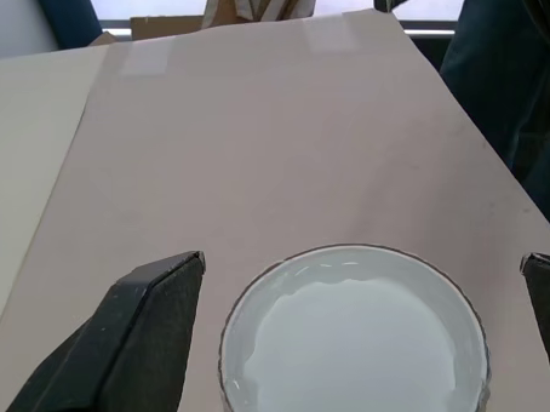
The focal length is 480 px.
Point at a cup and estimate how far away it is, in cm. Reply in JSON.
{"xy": [353, 370], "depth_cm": 8.3}
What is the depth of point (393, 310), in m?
0.092
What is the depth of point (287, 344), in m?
0.084
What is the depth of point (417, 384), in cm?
8.0
